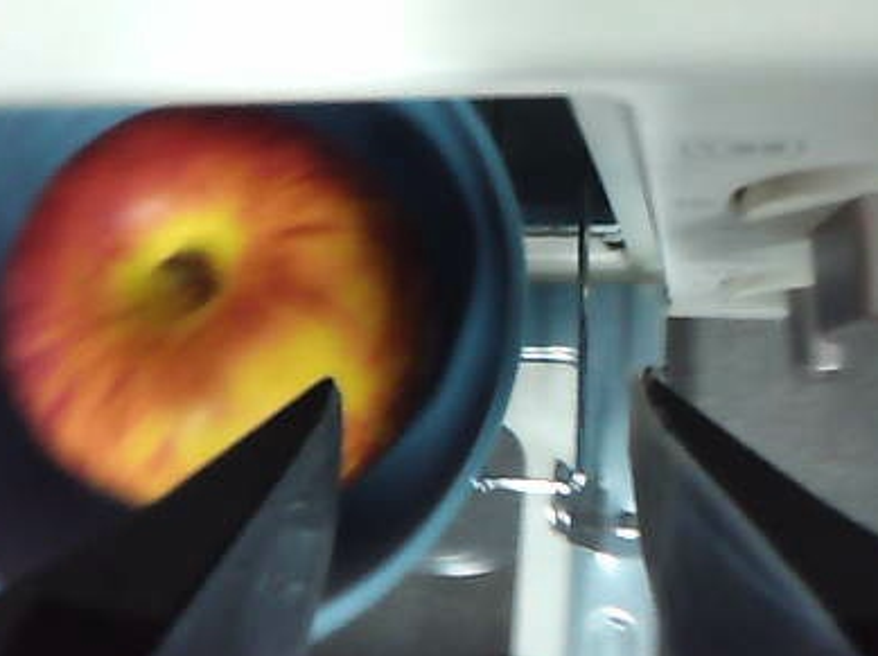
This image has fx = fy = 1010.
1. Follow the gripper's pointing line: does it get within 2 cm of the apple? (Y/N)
N
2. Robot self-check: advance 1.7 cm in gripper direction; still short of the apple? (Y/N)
Y
